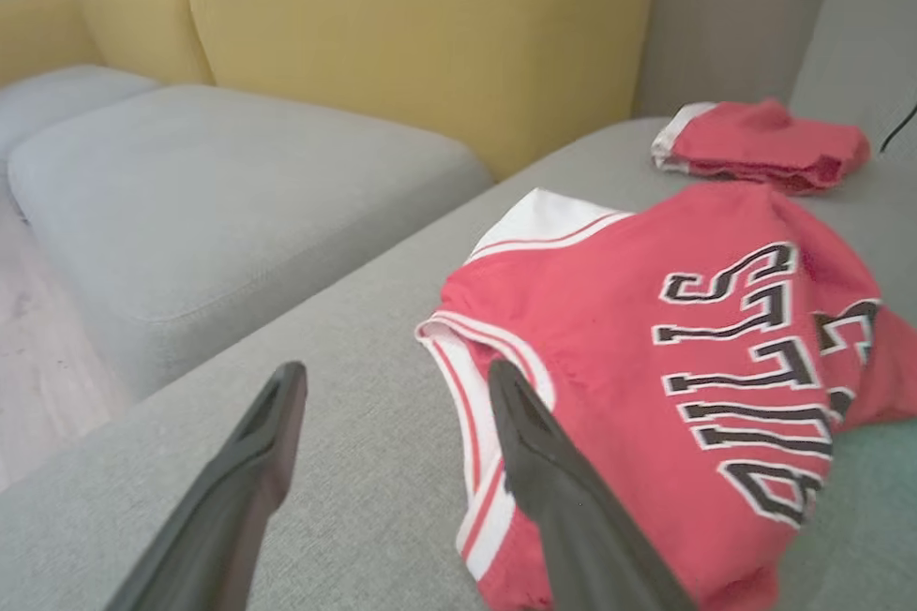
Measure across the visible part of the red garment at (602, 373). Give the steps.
Physical span ~ 23.1 cm
Edge pixels: (464, 264), (798, 527)
Span in the image = sqrt((798 - 464)**2 + (527 - 264)**2) = 425 px
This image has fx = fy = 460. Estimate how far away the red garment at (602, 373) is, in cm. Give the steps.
Depth = focal length * physical span / span in the image = 460 * 23.1 / 425 = 25.0 cm
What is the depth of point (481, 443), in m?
0.240
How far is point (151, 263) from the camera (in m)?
0.523
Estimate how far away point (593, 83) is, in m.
0.688
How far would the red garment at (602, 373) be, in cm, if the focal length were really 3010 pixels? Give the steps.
Depth = focal length * physical span / span in the image = 3010 * 23.1 / 425 = 163.6 cm
